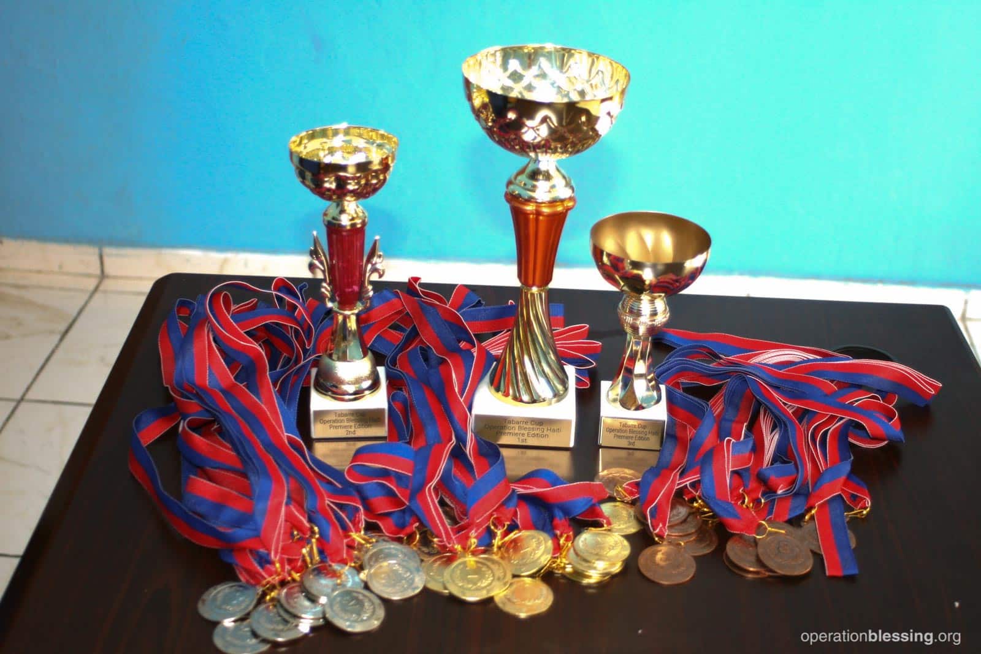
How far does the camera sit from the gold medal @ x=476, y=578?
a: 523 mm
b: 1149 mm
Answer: b: 1149 mm
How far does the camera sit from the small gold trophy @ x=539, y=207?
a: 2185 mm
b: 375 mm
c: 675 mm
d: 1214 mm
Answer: d: 1214 mm
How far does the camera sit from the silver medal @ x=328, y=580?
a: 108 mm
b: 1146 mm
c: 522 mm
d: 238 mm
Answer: b: 1146 mm
